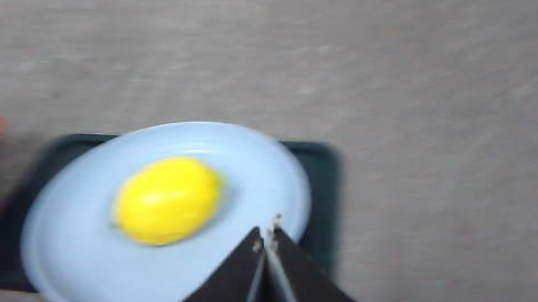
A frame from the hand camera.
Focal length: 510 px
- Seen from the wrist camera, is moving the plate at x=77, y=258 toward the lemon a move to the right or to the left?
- right
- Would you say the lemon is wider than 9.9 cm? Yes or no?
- no
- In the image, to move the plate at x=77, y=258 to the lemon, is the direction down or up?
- up
